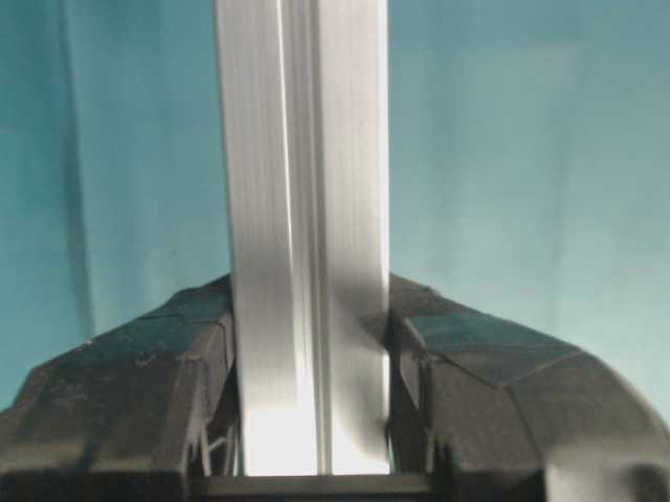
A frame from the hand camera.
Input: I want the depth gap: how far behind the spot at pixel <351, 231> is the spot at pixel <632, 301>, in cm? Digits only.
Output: 37.1
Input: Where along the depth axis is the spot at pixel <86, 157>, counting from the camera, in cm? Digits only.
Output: 45.8
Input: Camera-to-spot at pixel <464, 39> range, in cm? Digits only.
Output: 44.5
